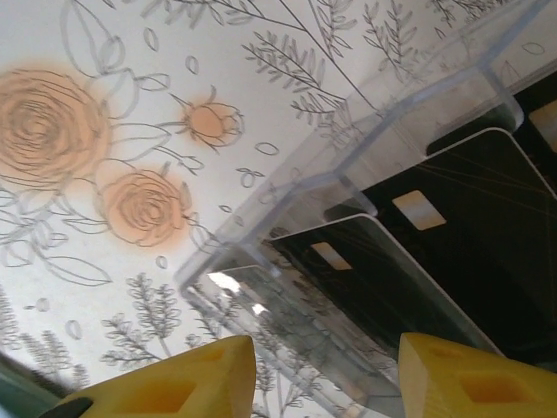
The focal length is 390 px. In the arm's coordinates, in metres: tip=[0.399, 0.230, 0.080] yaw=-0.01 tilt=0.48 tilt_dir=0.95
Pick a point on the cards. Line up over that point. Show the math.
Cards: at (480, 234)
Going straight down, the gripper lands at: (278, 287)
Error right in the image: about 0.031 m
Error up in the image: about 0.029 m
Image right, in the arm's axes = (cos(yaw), sin(yaw)) = (cos(-0.01), sin(-0.01)) = (1.000, -0.010)
Image up, in the arm's axes = (-sin(yaw), cos(yaw)) = (0.010, 1.000)
Move = error right * image right + error up * image up = 0.031 * (1.000, -0.010) + 0.029 * (0.010, 1.000) = (0.031, 0.029) m
Target = tip + move = (0.399, 0.230) + (0.031, 0.029) = (0.430, 0.259) m
Distance to move = sqrt(0.031^2 + 0.029^2) = 0.042 m
Already lined up (within 0.02 m)? 0.042 >= 0.02, so no
